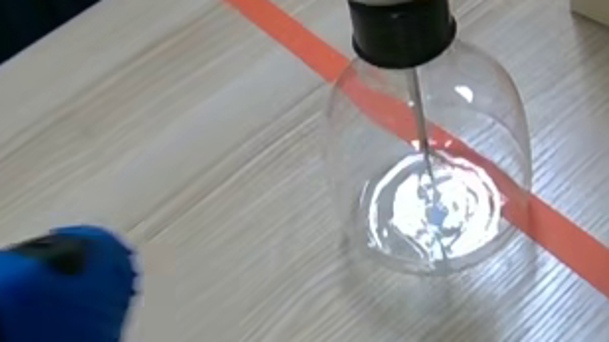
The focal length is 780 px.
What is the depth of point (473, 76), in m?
0.313
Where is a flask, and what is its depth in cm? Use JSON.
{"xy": [430, 161], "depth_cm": 32.6}
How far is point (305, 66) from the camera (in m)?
0.464
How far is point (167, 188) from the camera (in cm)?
43.1
